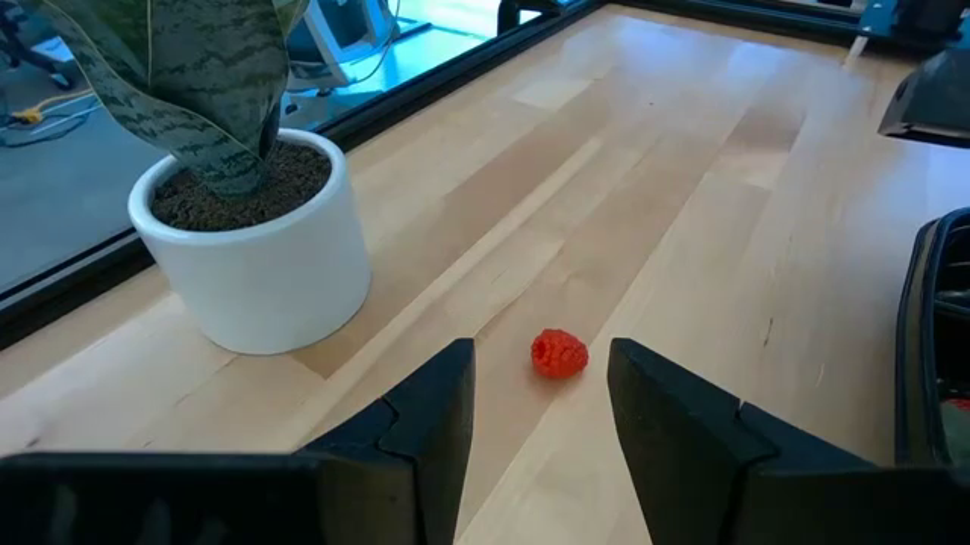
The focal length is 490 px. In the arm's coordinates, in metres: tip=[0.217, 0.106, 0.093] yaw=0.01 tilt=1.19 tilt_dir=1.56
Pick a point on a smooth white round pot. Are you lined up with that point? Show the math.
Smooth white round pot: pixel (270, 279)
Where the gripper would land if lowered vertically: (506, 537)
Gap right in the picture ≈ -0.102 m
Gap up in the picture ≈ 0.087 m
Picture right, in the arm's axes = (cos(yaw), sin(yaw)) = (cos(0.01), sin(0.01)) = (1.000, 0.010)
Picture up, in the arm's axes = (-sin(yaw), cos(yaw)) = (-0.010, 1.000)
Move = gap right * picture right + gap up * picture up = -0.102 * (1.000, 0.010) + 0.087 * (-0.010, 1.000) = (-0.103, 0.086) m
Target = tip + move = (0.217, 0.106) + (-0.103, 0.086) = (0.114, 0.192) m
Length of the move = sqrt((-0.103)^2 + 0.086^2) = 0.134 m
Lined up (within 0.02 m)? 0.134 >= 0.02, so no
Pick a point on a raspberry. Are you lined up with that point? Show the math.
Raspberry: pixel (561, 356)
Where the gripper would land if lowered vertically: (506, 537)
Gap right in the picture ≈ 0.026 m
Gap up in the picture ≈ 0.075 m
Picture right, in the arm's axes = (cos(yaw), sin(yaw)) = (cos(0.01), sin(0.01)) = (1.000, 0.010)
Picture up, in the arm's axes = (-sin(yaw), cos(yaw)) = (-0.010, 1.000)
Move = gap right * picture right + gap up * picture up = 0.026 * (1.000, 0.010) + 0.075 * (-0.010, 1.000) = (0.025, 0.075) m
Target = tip + move = (0.217, 0.106) + (0.025, 0.075) = (0.242, 0.181) m
Length of the move = sqrt(0.025^2 + 0.075^2) = 0.079 m
Lined up (within 0.02 m)? 0.079 >= 0.02, so no
